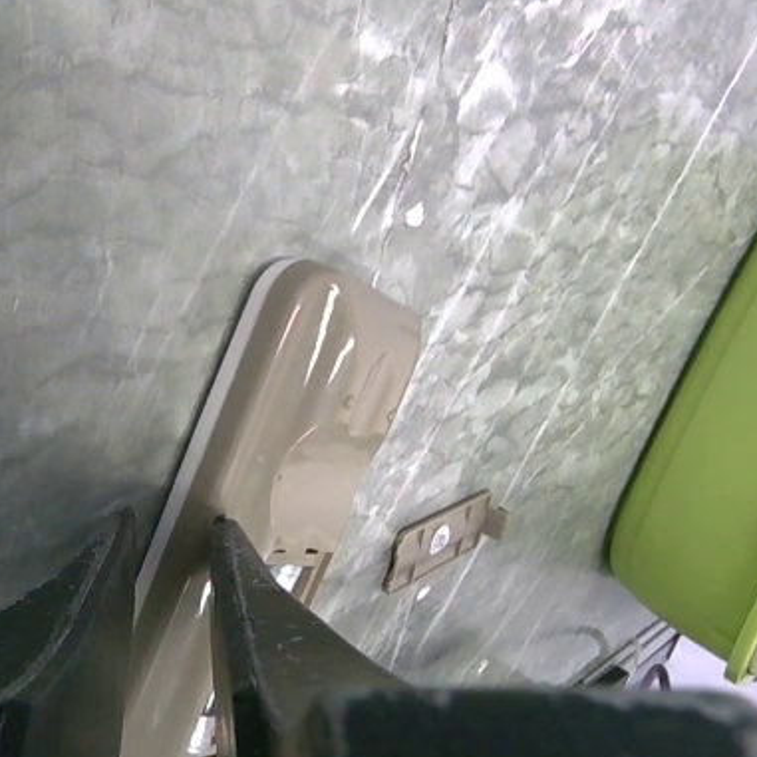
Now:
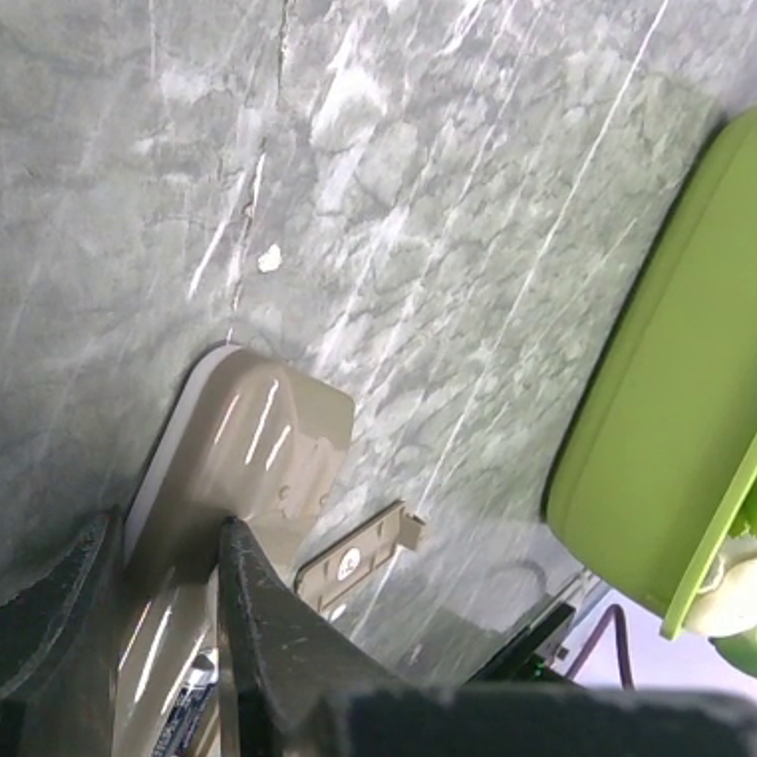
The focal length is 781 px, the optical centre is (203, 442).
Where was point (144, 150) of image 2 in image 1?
[340, 92]
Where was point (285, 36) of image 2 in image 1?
[449, 23]
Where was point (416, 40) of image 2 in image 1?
[544, 50]
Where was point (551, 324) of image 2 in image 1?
[628, 352]
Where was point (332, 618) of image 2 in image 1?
[418, 597]
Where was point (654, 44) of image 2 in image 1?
[732, 101]
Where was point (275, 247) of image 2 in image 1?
[420, 205]
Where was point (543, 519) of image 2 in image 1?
[605, 559]
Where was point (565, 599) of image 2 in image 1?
[618, 662]
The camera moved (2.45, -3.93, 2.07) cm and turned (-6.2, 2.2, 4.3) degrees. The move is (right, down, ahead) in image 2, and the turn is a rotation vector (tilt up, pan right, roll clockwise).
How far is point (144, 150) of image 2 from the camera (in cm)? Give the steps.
Match in image 1: (340, 92)
Lens distortion: small
Corrected for the turn = (340, 92) rotated by (6.2, -2.2, -4.3) degrees = (285, -22)
Parallax in y = -22 - 150 = -172 px
Pixels from centre = -22 - 442 = -464 px
Depth = (focal length * move down - pixels from centre * move ahead) / parallax = (781 * (-3.93) - (-464) * 2.07) / (-172) = (-3069.33 - (-960.48)) / (-172) = -2108.85 / (-172) = 12.3 cm
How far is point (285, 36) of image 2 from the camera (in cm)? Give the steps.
Match in image 1: (449, 23)
Lens distortion: small
Corrected for the turn = (449, 23) rotated by (6.2, -2.2, -4.3) degrees = (395, -105)
Parallax in y = -105 - 36 = -141 px
Pixels from centre = -105 - 442 = -547 px
Depth = (focal length * move down - pixels from centre * move ahead) / parallax = (781 * (-3.93) - (-547) * 2.07) / (-141) = (-3069.33 - (-1132.29)) / (-141) = -1937.04 / (-141) = 13.7 cm
